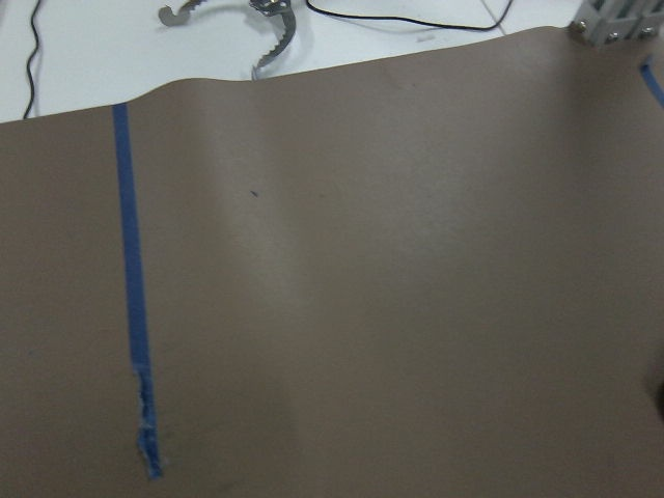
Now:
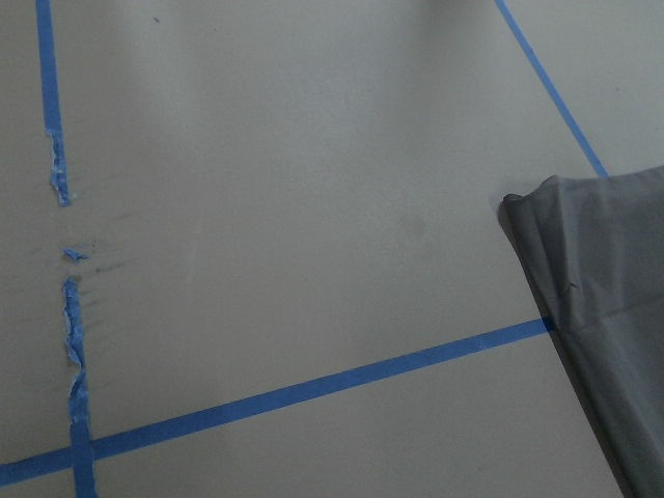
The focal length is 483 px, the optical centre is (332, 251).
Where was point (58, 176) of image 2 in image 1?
[147, 434]
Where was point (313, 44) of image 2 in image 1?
[440, 203]
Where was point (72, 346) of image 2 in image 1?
out of view
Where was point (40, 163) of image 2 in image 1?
[126, 415]
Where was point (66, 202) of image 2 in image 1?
[157, 472]
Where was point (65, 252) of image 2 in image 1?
out of view
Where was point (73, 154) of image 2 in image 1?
[163, 397]
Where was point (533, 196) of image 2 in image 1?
out of view
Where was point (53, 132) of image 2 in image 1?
[140, 368]
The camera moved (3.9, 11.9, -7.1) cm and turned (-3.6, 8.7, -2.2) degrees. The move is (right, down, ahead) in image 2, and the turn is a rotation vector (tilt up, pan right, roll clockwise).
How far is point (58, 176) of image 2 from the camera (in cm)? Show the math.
In image 1: (147, 434)
Lens distortion: small
With the camera's turn undone = (147, 434) rotated by (3.6, -8.7, 2.2) degrees = (55, 403)
Shift in y = 403 - 176 = 227 px
Pixels from centre = 403 - 251 = 152 px
Depth = (focal length · move down - pixels from centre · move ahead) / shift = (483 · 11.9 - 152 · (-7.1)) / 227 = (5747.7 - (-1079.2)) / 227 = 6826.9 / 227 = 30.1 cm
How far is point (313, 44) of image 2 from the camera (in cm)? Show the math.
In image 1: (440, 203)
Lens distortion: small
With the camera's turn undone = (440, 203) rotated by (3.6, -8.7, 2.2) degrees = (368, 176)
Shift in y = 176 - 44 = 132 px
Pixels from centre = 176 - 251 = -75 px
Depth = (focal length · move down - pixels from centre · move ahead) / shift = (483 · 11.9 - (-75) · (-7.1)) / 132 = (5747.7 - 532.5) / 132 = 5215.2 / 132 = 39.5 cm
